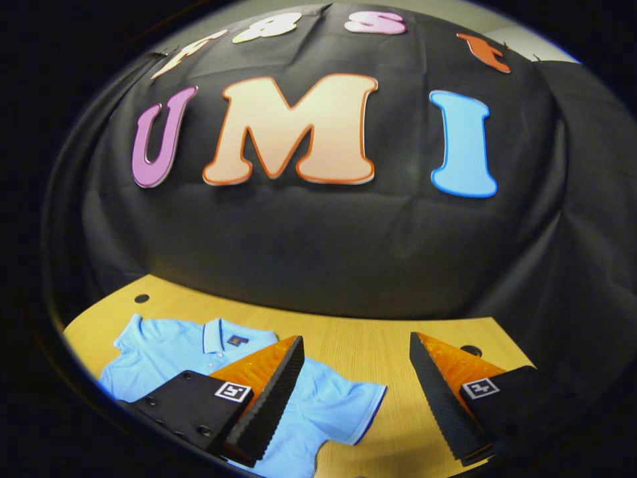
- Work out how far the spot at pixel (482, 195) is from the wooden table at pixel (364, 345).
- Looks like 440 mm.
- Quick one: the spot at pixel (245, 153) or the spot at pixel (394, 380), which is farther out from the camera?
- It's the spot at pixel (245, 153).
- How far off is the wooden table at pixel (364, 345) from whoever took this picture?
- Somewhere near 356 mm.
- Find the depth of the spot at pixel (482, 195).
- 351 mm from the camera.
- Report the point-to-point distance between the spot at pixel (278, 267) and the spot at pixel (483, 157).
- Close to 536 mm.
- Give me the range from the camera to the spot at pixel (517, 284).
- Looks like 385 mm.
